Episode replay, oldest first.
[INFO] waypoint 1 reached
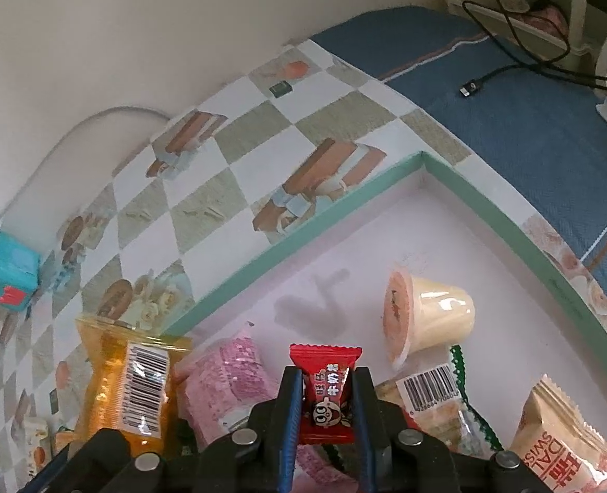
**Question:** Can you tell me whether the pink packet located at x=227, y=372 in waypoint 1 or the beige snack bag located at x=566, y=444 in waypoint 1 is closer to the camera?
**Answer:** the beige snack bag

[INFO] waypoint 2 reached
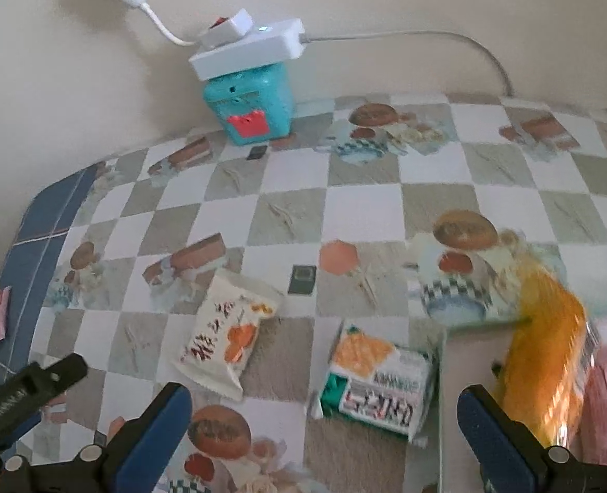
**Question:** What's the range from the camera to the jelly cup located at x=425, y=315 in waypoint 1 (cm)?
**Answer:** 11.9 cm

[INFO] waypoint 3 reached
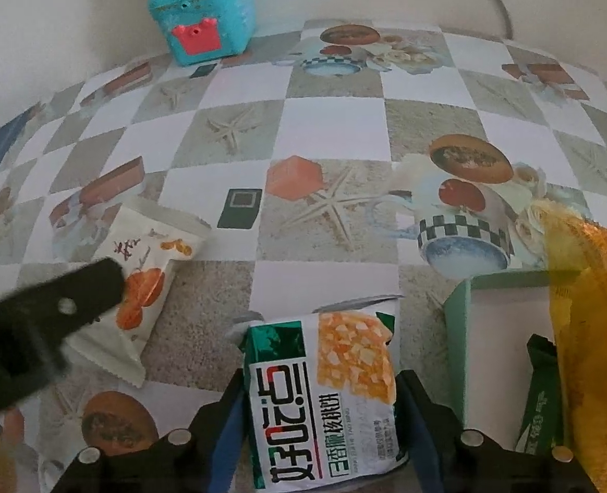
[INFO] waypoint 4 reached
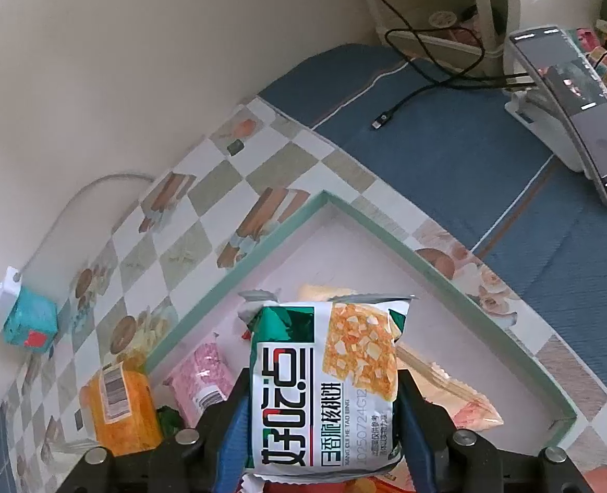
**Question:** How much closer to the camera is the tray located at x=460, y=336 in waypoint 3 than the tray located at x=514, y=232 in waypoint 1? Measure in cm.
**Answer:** 3.8 cm

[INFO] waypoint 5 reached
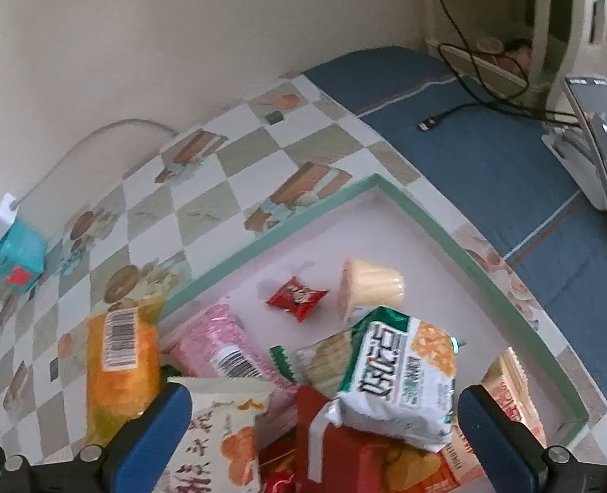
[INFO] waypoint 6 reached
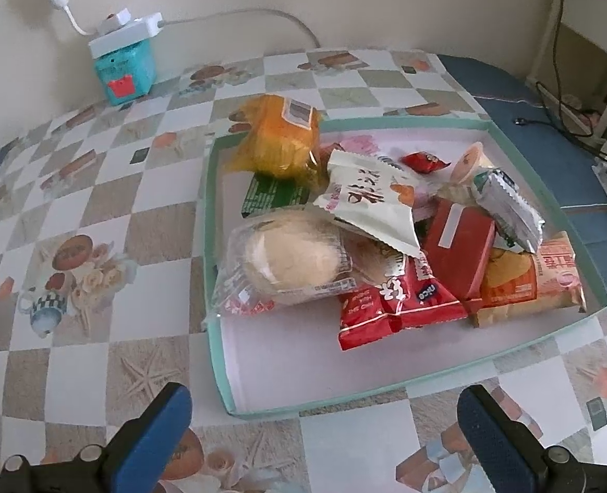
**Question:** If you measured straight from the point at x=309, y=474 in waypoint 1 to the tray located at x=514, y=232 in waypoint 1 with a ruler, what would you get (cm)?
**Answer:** 14.7 cm

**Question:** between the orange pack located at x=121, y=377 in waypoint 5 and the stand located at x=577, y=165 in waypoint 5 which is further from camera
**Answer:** the stand

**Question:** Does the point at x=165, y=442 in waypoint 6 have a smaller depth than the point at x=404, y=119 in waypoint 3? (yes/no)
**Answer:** yes

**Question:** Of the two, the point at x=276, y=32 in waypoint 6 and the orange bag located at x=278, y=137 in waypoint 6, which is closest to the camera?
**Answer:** the orange bag located at x=278, y=137 in waypoint 6

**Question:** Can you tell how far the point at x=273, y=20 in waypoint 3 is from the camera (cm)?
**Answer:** 27.5 cm

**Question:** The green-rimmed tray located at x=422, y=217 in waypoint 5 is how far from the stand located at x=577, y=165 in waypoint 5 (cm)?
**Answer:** 20.0 cm

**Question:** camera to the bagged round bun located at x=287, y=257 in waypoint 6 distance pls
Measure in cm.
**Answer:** 16.1 cm

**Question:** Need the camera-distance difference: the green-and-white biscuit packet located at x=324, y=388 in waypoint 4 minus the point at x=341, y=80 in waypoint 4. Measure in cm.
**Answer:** -28.6 cm

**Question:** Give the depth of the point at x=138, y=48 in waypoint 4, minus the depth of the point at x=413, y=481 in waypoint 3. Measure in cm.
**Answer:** 22.5 cm

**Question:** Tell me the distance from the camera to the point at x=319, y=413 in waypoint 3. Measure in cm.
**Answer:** 8.7 cm

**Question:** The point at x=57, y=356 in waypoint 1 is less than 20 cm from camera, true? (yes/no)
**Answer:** no

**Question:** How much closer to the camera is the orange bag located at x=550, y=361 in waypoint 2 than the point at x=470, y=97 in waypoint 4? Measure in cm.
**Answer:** 17.0 cm

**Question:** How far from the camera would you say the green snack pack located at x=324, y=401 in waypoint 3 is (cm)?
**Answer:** 8.8 cm

